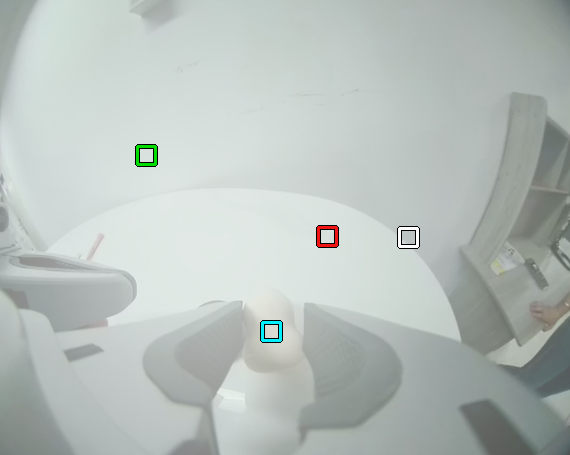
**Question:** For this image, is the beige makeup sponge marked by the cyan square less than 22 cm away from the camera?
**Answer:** Yes.

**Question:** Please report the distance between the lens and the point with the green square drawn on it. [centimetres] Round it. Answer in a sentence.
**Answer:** Seen from the camera, the point with the green square drawn on it lies at a depth of 38 cm.

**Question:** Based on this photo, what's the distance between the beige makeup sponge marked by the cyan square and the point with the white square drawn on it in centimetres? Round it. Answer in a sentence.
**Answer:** The beige makeup sponge marked by the cyan square and the point with the white square drawn on it are 58 cm apart.

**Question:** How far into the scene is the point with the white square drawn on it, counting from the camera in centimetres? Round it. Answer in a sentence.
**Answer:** The point with the white square drawn on it lies at roughly 49 cm from the camera.

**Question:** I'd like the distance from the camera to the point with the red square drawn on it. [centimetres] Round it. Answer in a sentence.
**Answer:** From where the picture was taken, the point with the red square drawn on it is about 21 cm away.

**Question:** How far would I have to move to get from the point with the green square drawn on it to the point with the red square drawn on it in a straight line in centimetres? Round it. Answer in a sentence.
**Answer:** Going straight from the point with the green square drawn on it to the point with the red square drawn on it covers 55 cm.

